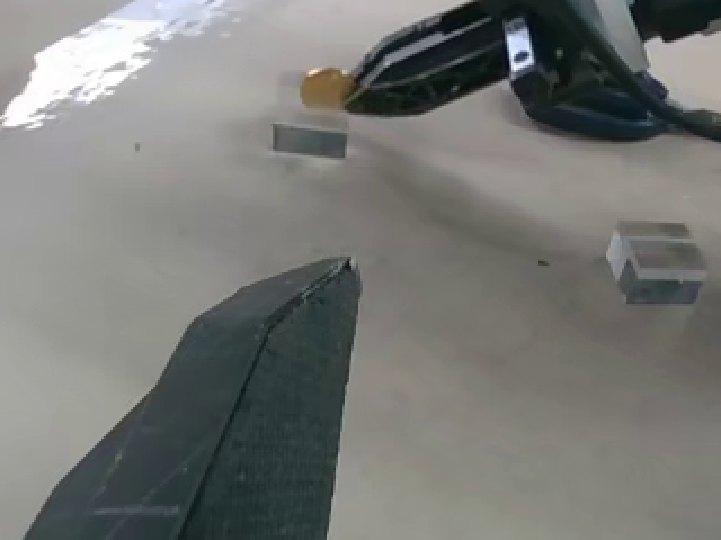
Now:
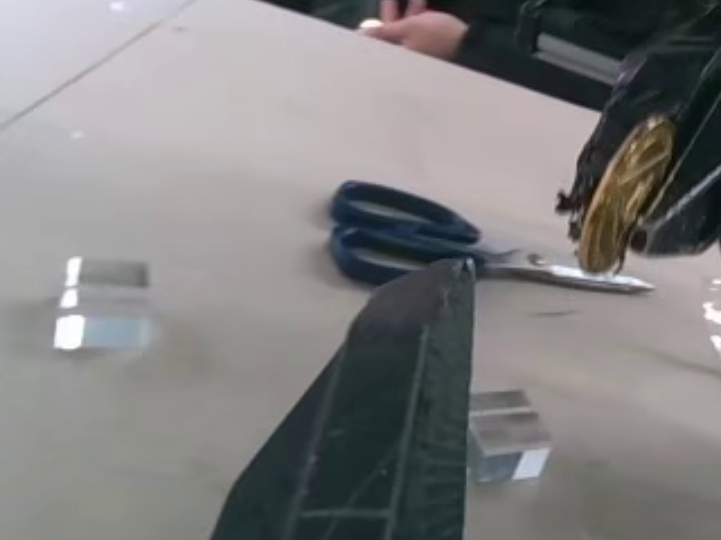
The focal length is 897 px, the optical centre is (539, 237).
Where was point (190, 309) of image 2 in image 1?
[389, 132]
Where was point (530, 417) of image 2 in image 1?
[690, 248]
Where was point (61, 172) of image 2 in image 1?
[293, 17]
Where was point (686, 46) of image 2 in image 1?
moved
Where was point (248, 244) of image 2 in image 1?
hidden
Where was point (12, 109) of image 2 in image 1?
out of view
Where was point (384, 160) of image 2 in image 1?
hidden
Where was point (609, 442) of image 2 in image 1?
out of view
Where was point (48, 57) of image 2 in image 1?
out of view
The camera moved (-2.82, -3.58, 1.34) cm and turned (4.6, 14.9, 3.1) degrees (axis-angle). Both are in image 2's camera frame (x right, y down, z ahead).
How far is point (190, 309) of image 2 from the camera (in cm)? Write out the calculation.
Same point in image 1: (389, 132)
Lens distortion: small
Corrected for the turn = (389, 132) rotated by (-4.6, -14.9, -3.1) degrees = (130, 215)
Shift in y = 215 - 309 = -94 px
Pixels from centre = 215 - 237 = -22 px
Depth = (focal length × move down - pixels from centre × move ahead) / shift = (897 × (-3.58) - (-22) × 1.34) / (-94) = (-3211.26 - (-29.48)) / (-94) = -3181.78 / (-94) = 33.8 cm
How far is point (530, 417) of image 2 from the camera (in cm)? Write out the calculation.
Same point in image 1: (690, 248)
Lens distortion: small
Corrected for the turn = (690, 248) rotated by (-4.6, -14.9, -3.1) degrees = (458, 318)
Shift in y = 318 - 417 = -99 px
Pixels from centre = 318 - 237 = 81 px
Depth = (focal length × move down - pixels from centre × move ahead) / shift = (897 × (-3.58) - 81 × 1.34) / (-99) = (-3211.26 - 108.54) / (-99) = -3319.8 / (-99) = 33.5 cm
